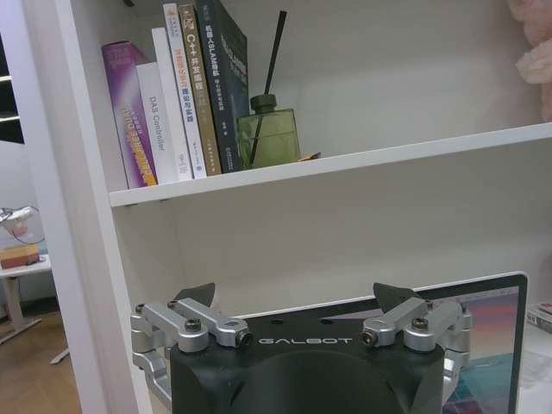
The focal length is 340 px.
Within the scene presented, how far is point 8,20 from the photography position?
2.050 ft

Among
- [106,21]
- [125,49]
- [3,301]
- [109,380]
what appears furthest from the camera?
[3,301]

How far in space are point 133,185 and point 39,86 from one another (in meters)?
0.354

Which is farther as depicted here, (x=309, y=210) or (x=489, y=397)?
(x=309, y=210)

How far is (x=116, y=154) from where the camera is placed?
45.4cm

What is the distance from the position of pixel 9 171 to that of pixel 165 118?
4460 mm

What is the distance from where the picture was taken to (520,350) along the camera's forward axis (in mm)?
329

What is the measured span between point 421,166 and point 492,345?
15.72 inches

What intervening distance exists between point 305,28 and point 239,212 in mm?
367

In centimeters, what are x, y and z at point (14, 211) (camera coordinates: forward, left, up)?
(234.0, 184.6, -0.3)

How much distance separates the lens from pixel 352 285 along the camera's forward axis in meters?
0.670

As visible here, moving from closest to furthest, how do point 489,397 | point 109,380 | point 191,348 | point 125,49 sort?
point 191,348
point 489,397
point 125,49
point 109,380

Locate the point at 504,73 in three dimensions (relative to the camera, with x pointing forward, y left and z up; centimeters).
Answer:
(64.0, -42.8, 26.2)

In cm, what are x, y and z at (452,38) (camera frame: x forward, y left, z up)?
(63.4, -32.7, 32.6)

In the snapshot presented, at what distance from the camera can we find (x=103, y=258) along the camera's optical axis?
2.176 ft

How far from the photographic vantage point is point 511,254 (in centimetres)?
66.9

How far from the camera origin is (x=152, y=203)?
55.5 centimetres

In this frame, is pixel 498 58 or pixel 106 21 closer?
pixel 106 21

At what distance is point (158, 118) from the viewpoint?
1.527 ft

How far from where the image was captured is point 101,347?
68.1 cm

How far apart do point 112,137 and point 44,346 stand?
10.498 ft

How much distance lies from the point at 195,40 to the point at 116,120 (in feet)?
0.506

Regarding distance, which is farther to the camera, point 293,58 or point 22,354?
point 22,354
